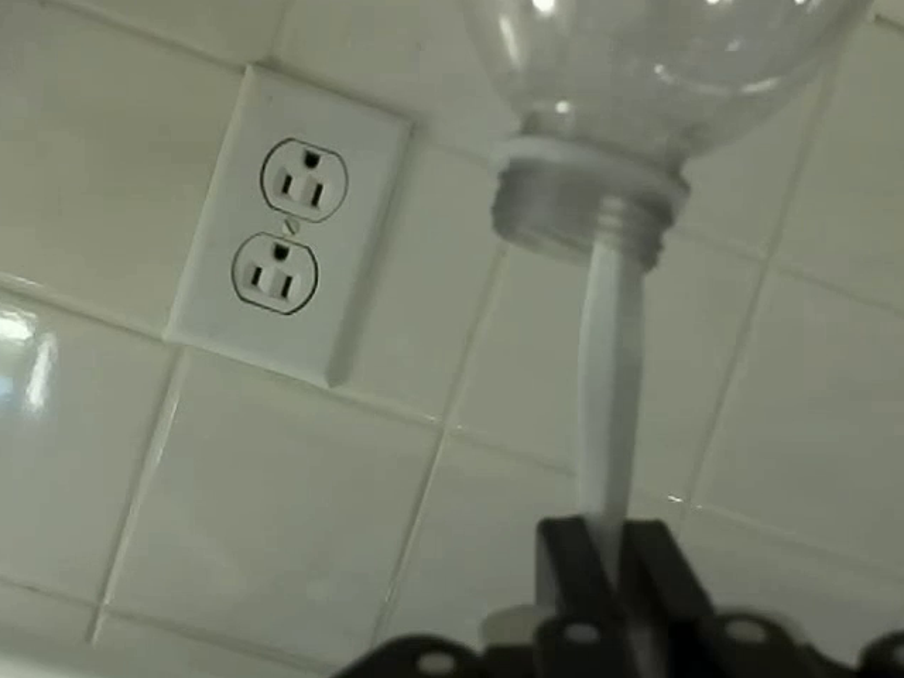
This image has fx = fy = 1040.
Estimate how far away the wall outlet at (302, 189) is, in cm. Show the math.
Physical span ≈ 11.2 cm
Endpoints: (250, 364), (332, 93)
Apparent span = √((332 - 250)² + (364 - 93)²) = 283 px
Depth = focal length · physical span / apparent span = 1040 · 11.2 / 283 = 41.2 cm
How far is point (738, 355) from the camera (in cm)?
44.2
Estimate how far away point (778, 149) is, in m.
0.44
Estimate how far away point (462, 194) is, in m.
0.42
